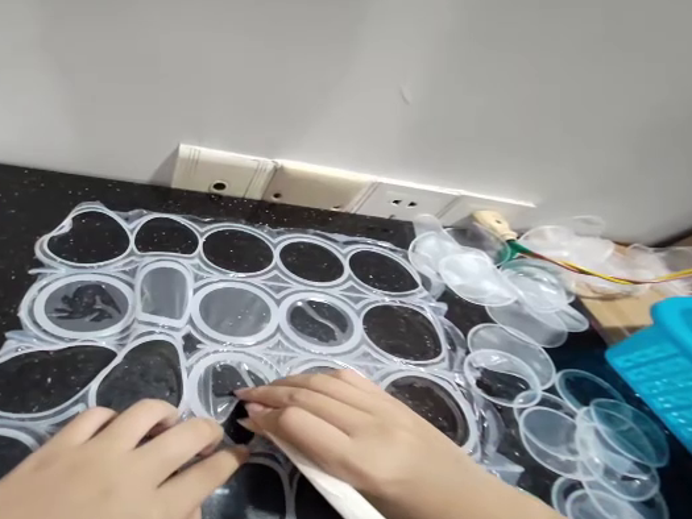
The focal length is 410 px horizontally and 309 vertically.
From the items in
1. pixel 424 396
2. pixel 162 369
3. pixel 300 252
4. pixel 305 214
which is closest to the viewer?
pixel 162 369

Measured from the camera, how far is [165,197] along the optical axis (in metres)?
0.330

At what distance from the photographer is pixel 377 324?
12.57 inches

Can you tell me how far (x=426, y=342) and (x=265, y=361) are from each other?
0.413 feet

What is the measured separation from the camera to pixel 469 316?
14.56 inches

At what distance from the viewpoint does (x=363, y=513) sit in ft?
0.493

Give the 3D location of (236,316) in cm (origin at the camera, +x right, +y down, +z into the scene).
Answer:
(-7.3, 5.0, 26.8)

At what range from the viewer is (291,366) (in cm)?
25.7

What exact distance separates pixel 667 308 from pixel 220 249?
30.3cm

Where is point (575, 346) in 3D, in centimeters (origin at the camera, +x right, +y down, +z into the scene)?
(17.3, 9.3, 39.8)

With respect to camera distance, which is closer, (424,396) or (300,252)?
(424,396)

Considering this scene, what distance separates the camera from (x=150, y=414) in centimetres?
16.1

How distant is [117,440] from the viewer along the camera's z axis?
14.5cm

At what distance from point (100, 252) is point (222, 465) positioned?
0.195 m

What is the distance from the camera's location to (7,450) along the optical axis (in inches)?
6.13

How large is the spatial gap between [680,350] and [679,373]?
2.4 cm

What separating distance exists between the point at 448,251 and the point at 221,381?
0.270 m

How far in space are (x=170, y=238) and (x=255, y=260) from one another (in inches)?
2.76

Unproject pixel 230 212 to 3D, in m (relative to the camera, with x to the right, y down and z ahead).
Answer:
(-0.099, -0.055, 0.348)

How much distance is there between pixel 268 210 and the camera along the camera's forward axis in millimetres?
375

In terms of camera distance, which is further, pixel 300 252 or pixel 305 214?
pixel 305 214

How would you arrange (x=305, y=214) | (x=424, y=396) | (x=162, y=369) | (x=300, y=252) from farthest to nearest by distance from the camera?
1. (x=305, y=214)
2. (x=300, y=252)
3. (x=424, y=396)
4. (x=162, y=369)
